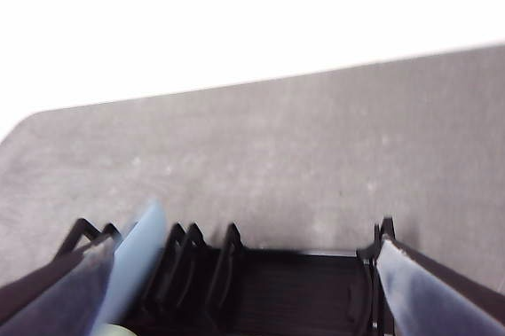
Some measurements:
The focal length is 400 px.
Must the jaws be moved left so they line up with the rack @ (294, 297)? No.
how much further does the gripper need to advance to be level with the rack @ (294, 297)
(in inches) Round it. Around 10 inches.
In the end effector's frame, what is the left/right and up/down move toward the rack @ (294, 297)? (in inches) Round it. 2 inches right; 9 inches down.
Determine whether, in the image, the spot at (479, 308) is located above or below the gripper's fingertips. Below.
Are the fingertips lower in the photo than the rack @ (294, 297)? No.
